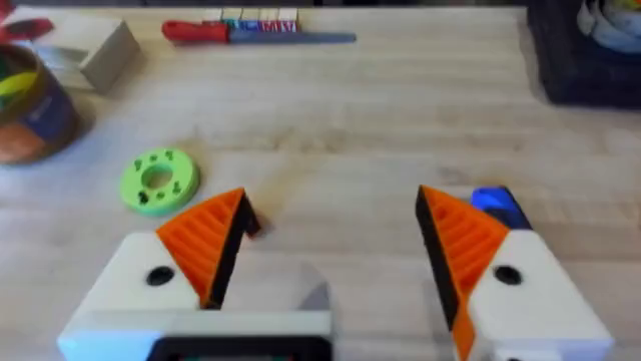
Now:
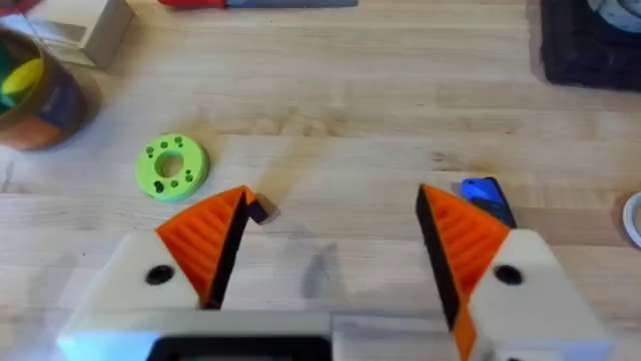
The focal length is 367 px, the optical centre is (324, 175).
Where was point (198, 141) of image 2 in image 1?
[190, 156]
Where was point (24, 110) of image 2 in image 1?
[11, 113]
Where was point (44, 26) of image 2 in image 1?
[49, 53]
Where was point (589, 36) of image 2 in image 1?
[585, 54]
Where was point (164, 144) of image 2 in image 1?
[154, 157]
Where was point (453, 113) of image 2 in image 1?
[456, 131]
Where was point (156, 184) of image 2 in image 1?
[141, 195]
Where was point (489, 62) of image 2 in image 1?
[487, 86]
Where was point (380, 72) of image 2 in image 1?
[379, 95]
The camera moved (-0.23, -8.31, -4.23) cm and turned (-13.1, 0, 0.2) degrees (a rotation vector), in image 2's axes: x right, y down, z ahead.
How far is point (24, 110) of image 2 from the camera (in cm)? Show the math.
Same point in image 1: (11, 113)
Lens distortion: small
With the camera's turn undone = (11, 113) rotated by (13.1, 0, -0.2) degrees = (-11, 23)
Disparity in y = 23 − 110 = -87 px
Pixels from centre = 23 − 175 = -152 px
Depth = (focal length × move down − pixels from centre × move ahead) ÷ disparity = (367 × (-8.31) − (-152) × (-4.23)) ÷ (-87) = (-3049.77 − 642.96) ÷ (-87) = -3692.73 ÷ (-87) = 42.4 cm
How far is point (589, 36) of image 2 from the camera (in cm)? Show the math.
Same point in image 1: (585, 54)
Lens distortion: small
With the camera's turn undone = (585, 54) rotated by (13.1, 0, -0.2) degrees = (614, -50)
Disparity in y = -50 − 36 = -86 px
Pixels from centre = -50 − 175 = -225 px
Depth = (focal length × move down − pixels from centre × move ahead) ÷ disparity = (367 × (-8.31) − (-225) × (-4.23)) ÷ (-86) = (-3049.77 − 951.75) ÷ (-86) = -4001.52 ÷ (-86) = 46.5 cm
